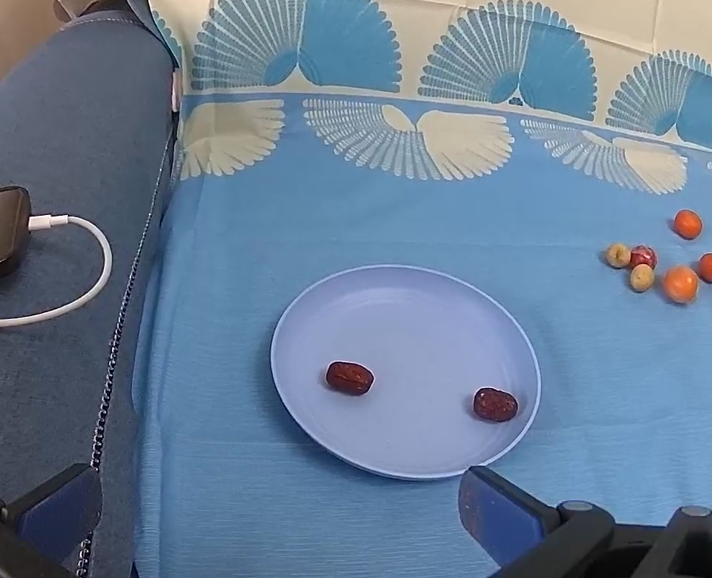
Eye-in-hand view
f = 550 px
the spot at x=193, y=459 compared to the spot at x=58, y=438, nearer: The spot at x=58, y=438.
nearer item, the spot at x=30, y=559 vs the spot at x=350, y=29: The spot at x=30, y=559.
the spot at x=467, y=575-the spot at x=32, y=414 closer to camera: The spot at x=32, y=414.
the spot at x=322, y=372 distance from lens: 15.6 inches.
